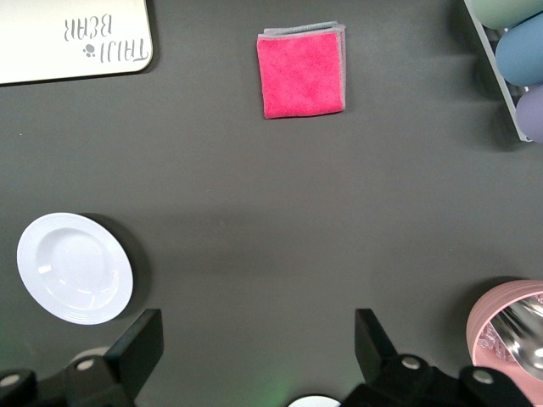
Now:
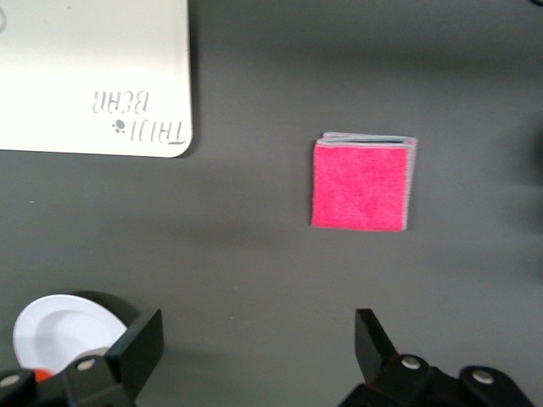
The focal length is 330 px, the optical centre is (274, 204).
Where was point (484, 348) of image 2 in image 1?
[435, 218]
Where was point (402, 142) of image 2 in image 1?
[331, 27]
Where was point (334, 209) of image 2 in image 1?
[282, 98]
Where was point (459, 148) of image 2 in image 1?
[383, 28]
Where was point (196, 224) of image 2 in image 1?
[166, 133]
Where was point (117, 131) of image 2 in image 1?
[88, 55]
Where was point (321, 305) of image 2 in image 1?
[284, 196]
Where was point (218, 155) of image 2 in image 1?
[177, 65]
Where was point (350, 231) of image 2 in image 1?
[300, 120]
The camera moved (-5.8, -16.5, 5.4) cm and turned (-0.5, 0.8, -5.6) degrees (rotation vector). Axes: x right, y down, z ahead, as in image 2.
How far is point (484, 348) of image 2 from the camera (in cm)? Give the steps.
Same point in image 1: (435, 218)
Lens distortion: small
Without the rotation = (435, 218) rotated by (0.5, -0.8, 5.6) degrees = (427, 230)
Parallax in y = 230 - 348 = -118 px
Pixels from centre = 230 - 204 = 26 px
Depth = (focal length * move down - pixels from centre * move ahead) / parallax = (330 * (-16.5) - 26 * 5.4) / (-118) = (-5445 - 140.4) / (-118) = -5585.4 / (-118) = 47.3 cm
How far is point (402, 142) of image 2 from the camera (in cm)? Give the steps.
Same point in image 1: (331, 27)
Lens distortion: small
Without the rotation = (331, 27) rotated by (0.5, -0.8, 5.6) degrees = (344, 30)
Parallax in y = 30 - 142 = -112 px
Pixels from centre = 30 - 204 = -174 px
Depth = (focal length * move down - pixels from centre * move ahead) / parallax = (330 * (-16.5) - (-174) * 5.4) / (-112) = (-5445 - (-939.6)) / (-112) = -4505.4 / (-112) = 40.2 cm
